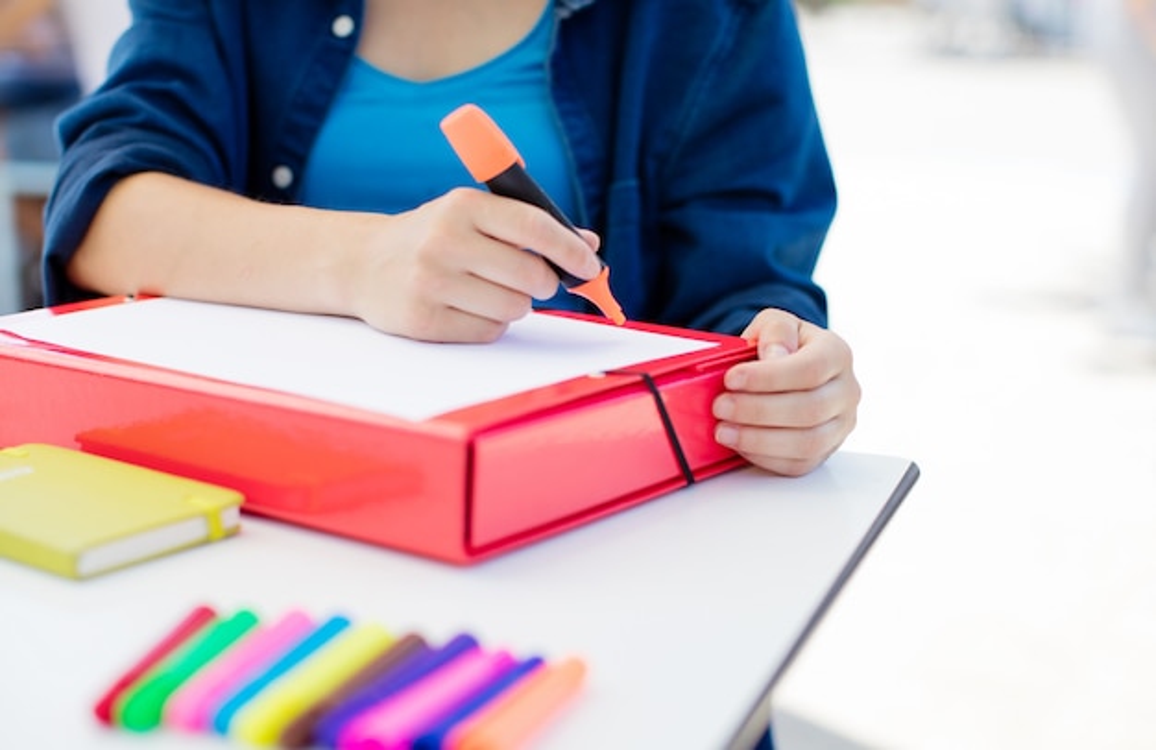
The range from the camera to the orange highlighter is 114 centimetres.
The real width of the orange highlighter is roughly 2 centimetres.
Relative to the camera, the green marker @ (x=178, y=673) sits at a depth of 85 centimetres.
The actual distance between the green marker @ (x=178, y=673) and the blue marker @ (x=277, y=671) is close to 4 centimetres.
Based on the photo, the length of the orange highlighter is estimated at 15 centimetres.
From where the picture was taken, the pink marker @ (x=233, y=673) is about 84 centimetres away.
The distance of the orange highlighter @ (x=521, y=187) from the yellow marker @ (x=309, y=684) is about 40 centimetres.
